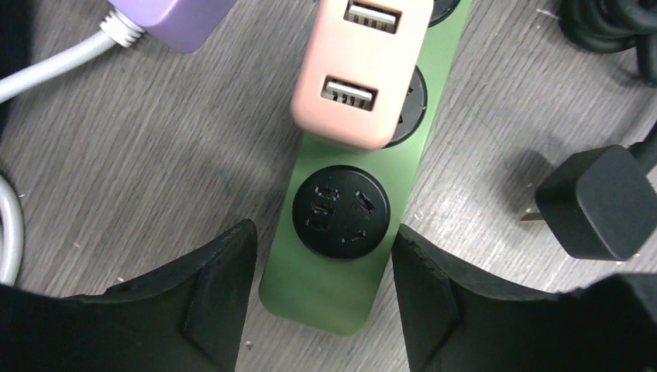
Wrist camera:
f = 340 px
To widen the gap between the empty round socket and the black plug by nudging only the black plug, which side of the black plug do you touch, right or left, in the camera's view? left
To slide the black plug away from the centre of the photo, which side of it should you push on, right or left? left
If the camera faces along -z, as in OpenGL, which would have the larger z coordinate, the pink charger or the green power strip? the pink charger
